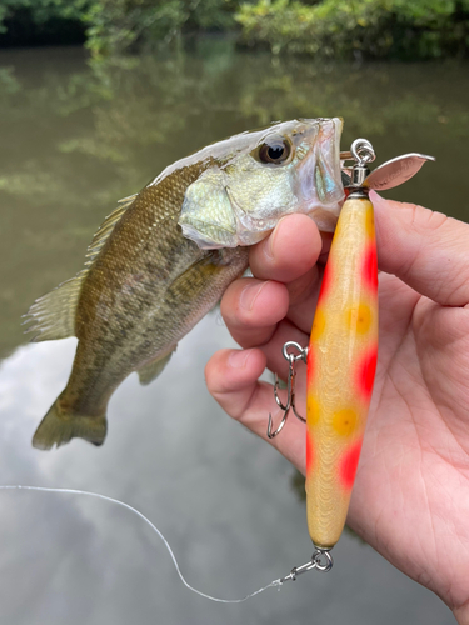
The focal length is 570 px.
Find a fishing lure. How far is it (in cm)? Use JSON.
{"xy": [343, 353], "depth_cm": 12.7}
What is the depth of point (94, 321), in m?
0.179
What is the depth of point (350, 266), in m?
0.127
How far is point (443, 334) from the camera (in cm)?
15.7
